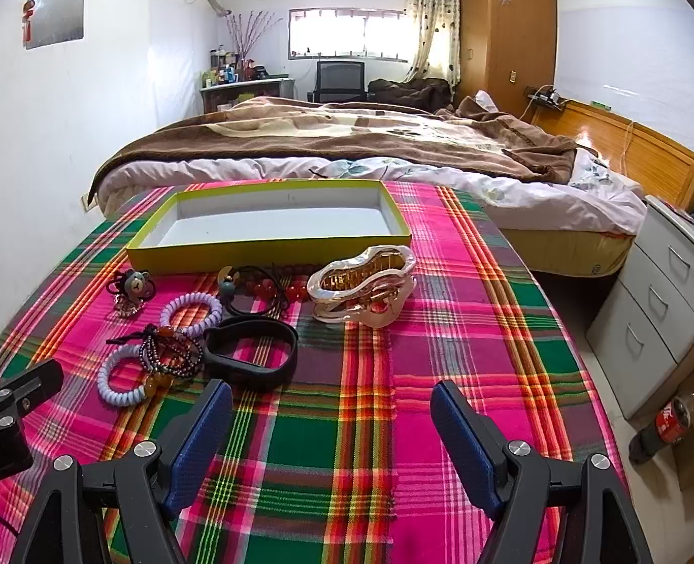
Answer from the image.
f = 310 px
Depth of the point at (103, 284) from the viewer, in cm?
approx. 26.1 centimeters
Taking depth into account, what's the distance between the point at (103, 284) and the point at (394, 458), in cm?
approx. 32.3 centimeters
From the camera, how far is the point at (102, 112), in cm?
approx. 113.3 centimeters
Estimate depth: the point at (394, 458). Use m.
approx. 0.151 meters
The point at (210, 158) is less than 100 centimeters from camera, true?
yes
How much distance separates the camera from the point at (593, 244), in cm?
approx. 74.3 centimeters
